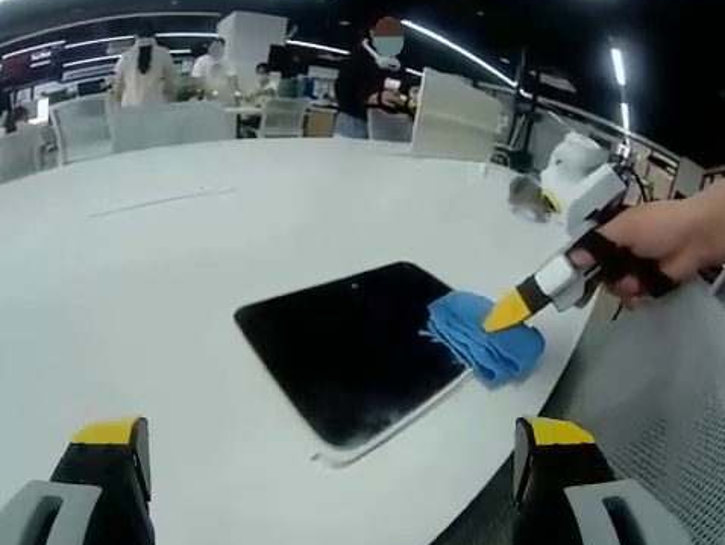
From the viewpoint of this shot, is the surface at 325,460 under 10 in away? Yes
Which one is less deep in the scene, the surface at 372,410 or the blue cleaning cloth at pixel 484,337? The surface at 372,410
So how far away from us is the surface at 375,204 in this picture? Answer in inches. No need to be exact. Approx. 26 in
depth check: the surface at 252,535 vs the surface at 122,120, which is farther The surface at 122,120
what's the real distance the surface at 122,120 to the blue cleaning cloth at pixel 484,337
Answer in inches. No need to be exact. Approx. 53 in
